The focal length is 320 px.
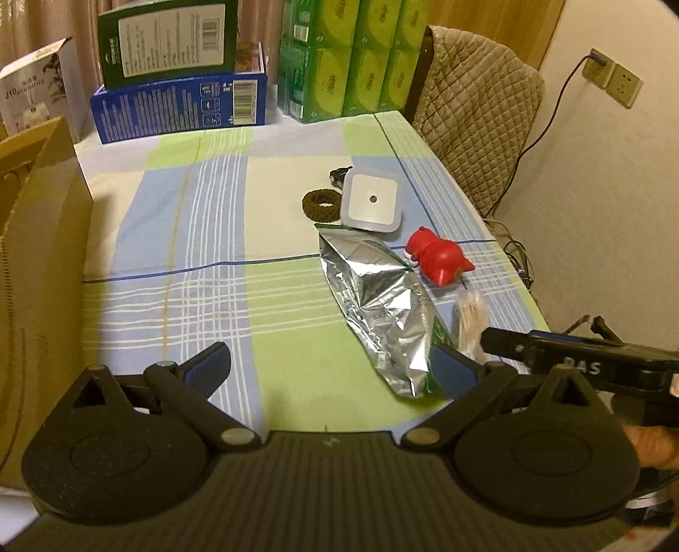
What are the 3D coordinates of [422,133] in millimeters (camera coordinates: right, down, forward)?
(209, -308, 657)

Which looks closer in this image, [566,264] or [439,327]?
[439,327]

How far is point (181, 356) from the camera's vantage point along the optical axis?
230mm

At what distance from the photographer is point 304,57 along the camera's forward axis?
390 millimetres

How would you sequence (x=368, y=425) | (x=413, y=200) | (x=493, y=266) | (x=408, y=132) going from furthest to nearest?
(x=408, y=132)
(x=413, y=200)
(x=493, y=266)
(x=368, y=425)

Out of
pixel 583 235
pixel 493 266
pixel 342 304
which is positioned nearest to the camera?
pixel 342 304

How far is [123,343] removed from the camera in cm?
22.5

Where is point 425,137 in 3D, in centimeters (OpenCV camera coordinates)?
(21.9, -30.1, 66.4)

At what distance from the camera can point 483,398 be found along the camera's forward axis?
0.071 m

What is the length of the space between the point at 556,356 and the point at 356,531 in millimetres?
163

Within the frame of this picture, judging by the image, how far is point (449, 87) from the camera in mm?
590

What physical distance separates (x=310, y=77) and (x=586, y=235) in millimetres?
754

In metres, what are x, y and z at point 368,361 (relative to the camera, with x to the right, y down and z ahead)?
(0.031, 0.078, 0.255)

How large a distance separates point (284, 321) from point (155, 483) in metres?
0.227

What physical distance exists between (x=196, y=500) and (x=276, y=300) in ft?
0.793

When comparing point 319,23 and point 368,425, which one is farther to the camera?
point 319,23

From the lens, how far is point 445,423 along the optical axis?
0.206 feet

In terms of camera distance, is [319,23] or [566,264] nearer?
[319,23]

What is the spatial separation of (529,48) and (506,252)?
0.602m

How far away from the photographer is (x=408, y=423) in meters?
0.225

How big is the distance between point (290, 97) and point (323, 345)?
402mm

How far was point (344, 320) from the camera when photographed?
0.276 m

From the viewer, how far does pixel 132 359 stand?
0.219 metres
